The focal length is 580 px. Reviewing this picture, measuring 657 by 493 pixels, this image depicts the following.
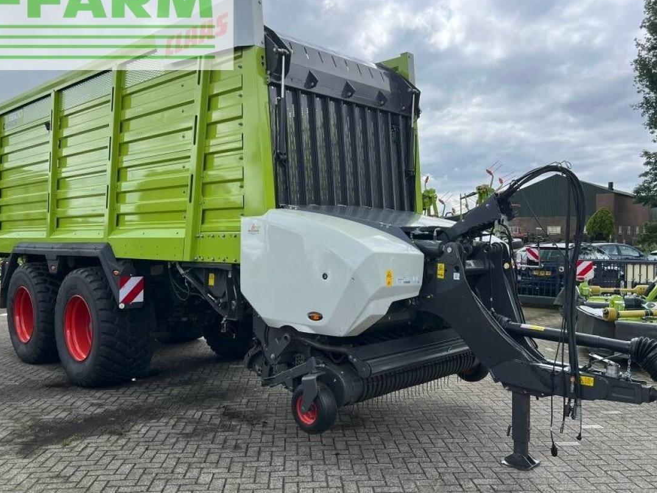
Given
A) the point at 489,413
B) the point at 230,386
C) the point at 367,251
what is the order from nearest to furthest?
the point at 367,251 → the point at 489,413 → the point at 230,386

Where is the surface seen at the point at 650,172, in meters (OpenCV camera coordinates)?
(22.88, -5.28, 41.46)

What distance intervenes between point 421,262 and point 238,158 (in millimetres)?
1489

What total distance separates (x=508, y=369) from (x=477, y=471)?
2.25 ft

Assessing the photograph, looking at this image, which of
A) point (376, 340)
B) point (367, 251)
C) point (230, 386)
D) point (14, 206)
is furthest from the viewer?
point (14, 206)

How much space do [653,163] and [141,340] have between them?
4426 centimetres

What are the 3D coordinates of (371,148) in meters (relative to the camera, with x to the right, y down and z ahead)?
(0.37, -0.84, 4.97)

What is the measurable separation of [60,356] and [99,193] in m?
1.75

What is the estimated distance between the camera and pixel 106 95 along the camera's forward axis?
210 inches

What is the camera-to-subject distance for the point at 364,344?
3873mm

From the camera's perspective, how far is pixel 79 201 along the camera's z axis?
5.74 m

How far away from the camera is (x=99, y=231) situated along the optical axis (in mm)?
5395

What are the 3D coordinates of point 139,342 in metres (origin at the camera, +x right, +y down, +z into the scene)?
(-1.75, 0.89, 5.36)

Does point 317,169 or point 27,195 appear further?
point 27,195

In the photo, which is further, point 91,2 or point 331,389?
point 91,2

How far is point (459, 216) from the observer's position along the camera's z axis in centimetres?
519

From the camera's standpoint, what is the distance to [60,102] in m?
6.00

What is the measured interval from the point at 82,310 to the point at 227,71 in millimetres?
3076

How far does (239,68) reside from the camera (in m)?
4.06

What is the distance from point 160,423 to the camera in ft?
14.7

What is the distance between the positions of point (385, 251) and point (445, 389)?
8.45 feet

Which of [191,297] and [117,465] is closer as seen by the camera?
[117,465]

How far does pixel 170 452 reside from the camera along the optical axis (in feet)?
12.7
